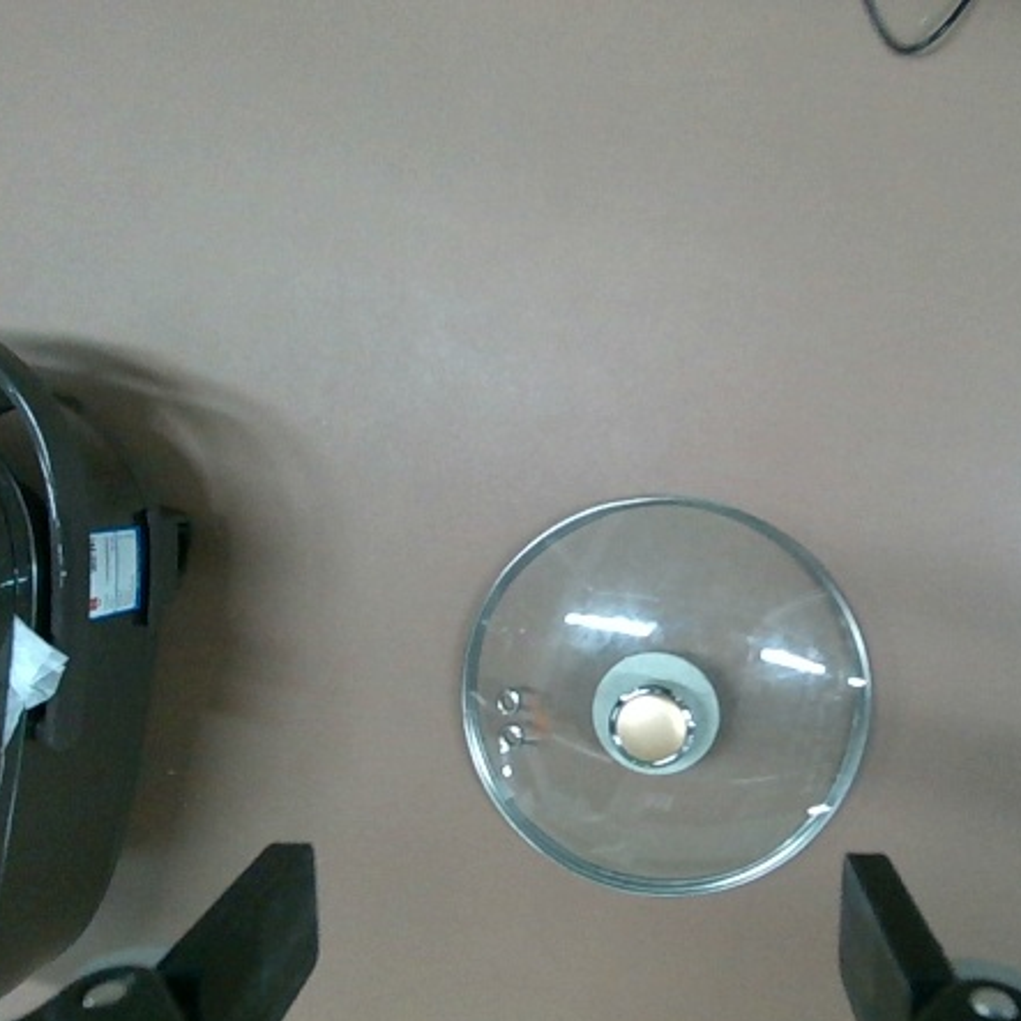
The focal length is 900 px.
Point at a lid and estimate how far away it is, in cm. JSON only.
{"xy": [667, 667], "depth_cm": 49.6}
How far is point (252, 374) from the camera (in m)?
0.534
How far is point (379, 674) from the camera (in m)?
0.545
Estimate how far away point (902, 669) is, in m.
0.517
